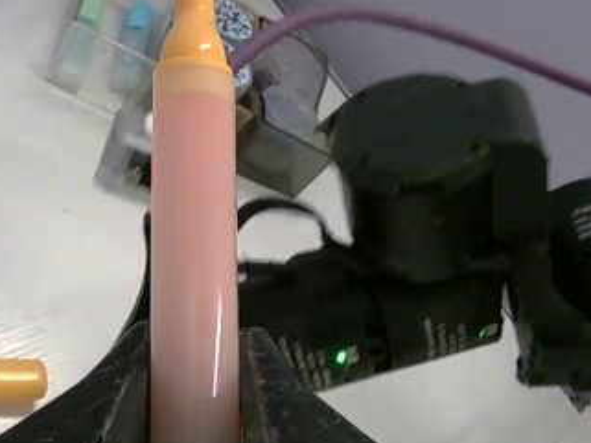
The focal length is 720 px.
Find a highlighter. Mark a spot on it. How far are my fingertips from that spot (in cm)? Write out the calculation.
Where the fingertips would meet: at (201, 338), depth ~ 14.9 cm
Highlighter: at (194, 113), depth ~ 11.6 cm
Forward = object depth - fingertip depth = 11.6 - 14.9 = -3.3 cm
Right of the fingertips ~ 0.0 cm
Down from the fingertips ~ -4.0 cm
Total distance = sqrt(forward**2 + right**2 + down**2) = sqrt((-3.3)**2 + 0.0**2 + (-4.0)**2) = 5.2 cm
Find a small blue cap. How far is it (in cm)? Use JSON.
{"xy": [140, 15], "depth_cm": 62.0}
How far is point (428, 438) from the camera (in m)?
0.570
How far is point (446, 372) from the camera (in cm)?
63.3
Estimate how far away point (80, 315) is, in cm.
45.5
